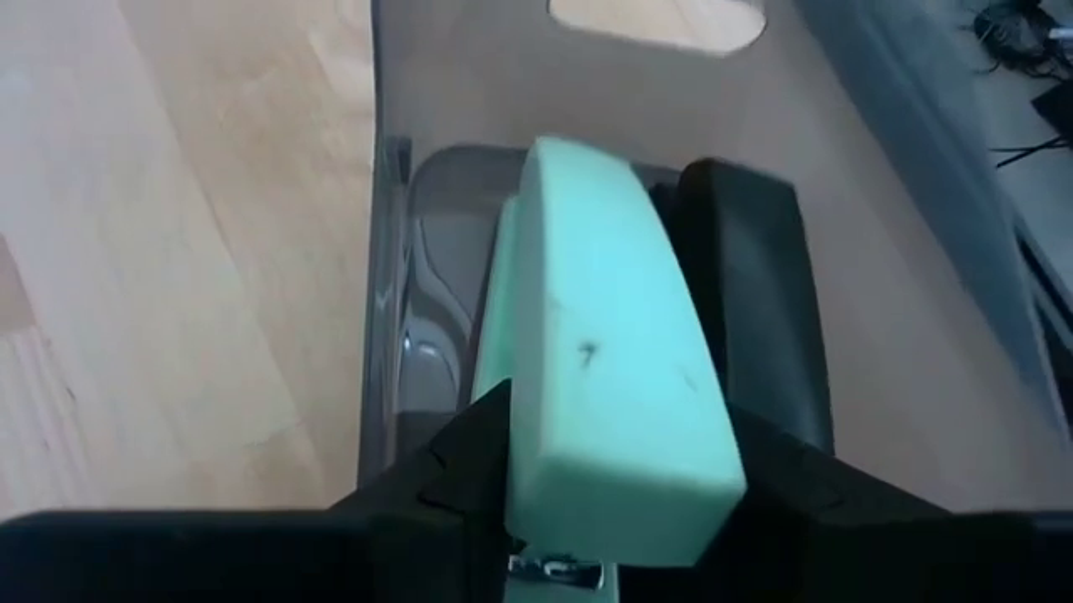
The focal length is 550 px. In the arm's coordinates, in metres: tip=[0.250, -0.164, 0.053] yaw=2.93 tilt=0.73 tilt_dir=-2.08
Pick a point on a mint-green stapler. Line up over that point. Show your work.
Mint-green stapler: pixel (612, 319)
Going straight down, the gripper lands at: (591, 397)
Gap right in the image ≈ -0.008 m (as if seen from straight overhead; perspective puts the point's pixel right of the landing spot)
Gap up in the image ≈ 0.007 m
Image right, in the arm's axes = (cos(yaw), sin(yaw)) = (cos(2.93), sin(2.93)) = (-0.978, 0.210)
Image up, in the arm's axes = (-sin(yaw), cos(yaw)) = (-0.210, -0.978)
Move = gap right · image right + gap up · image up = -0.008 · (-0.978, 0.210) + 0.007 · (-0.210, -0.978) = (0.006, -0.009) m
Goal = tip + move = (0.250, -0.164) + (0.006, -0.009) = (0.256, -0.173) m
Distance to move = √(0.006² + (-0.009)²) = 0.011 m
Lined up before the move (within 0.02 m)? 0.011 < 0.02, so yes
